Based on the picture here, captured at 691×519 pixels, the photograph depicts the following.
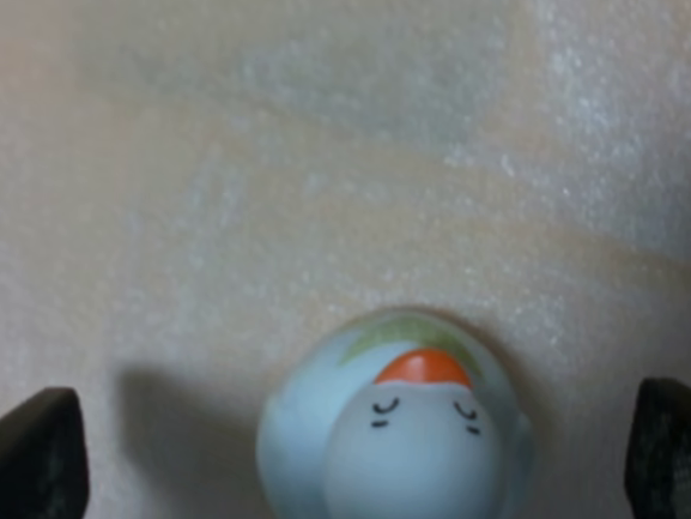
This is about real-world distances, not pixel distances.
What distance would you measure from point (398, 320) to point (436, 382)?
0.020m

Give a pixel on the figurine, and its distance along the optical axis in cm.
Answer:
(394, 444), 9.5 cm

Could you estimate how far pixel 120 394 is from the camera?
0.133 metres

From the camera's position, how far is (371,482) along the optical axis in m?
0.095

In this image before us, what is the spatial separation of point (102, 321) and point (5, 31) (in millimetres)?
50

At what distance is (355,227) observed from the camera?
0.123 m

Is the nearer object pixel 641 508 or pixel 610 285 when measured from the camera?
pixel 641 508

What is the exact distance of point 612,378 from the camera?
0.134 meters

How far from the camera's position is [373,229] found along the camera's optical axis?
4.86 inches

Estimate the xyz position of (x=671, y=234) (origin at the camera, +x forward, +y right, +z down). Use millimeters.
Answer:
(124, 55, -4)

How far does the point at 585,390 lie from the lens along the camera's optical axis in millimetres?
134

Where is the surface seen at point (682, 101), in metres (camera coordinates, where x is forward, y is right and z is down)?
(0.117, 0.053, -0.025)

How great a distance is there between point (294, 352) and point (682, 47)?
80 millimetres

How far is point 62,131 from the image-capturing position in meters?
0.117

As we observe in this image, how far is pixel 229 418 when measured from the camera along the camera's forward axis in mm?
136

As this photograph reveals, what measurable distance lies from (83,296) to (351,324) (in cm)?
4.7

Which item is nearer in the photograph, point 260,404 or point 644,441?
point 644,441
